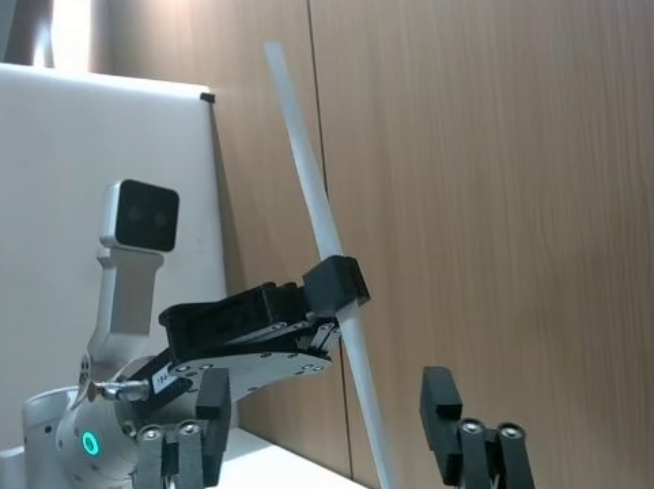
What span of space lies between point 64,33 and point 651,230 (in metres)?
2.33

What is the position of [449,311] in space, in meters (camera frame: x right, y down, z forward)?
(0.138, 0.077, 0.613)

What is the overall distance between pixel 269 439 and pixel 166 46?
912 millimetres

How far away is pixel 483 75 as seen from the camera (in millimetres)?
554

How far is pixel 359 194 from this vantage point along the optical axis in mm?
724

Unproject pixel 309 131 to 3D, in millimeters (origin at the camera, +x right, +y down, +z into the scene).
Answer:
(-27, -169, 805)

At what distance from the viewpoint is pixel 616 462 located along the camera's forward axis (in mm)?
472

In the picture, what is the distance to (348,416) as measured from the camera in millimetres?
787

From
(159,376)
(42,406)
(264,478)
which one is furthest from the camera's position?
(264,478)

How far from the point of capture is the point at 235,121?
1.00 m

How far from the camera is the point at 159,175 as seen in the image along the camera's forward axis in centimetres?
102.5

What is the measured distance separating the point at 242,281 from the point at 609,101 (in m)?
0.73

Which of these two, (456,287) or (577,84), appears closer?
(577,84)

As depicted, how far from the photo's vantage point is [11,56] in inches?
136.39

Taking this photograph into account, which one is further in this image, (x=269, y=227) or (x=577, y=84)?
(x=269, y=227)

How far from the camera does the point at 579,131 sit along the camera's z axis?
478mm

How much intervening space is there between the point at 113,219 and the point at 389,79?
0.45 meters

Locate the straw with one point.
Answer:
(310, 171)
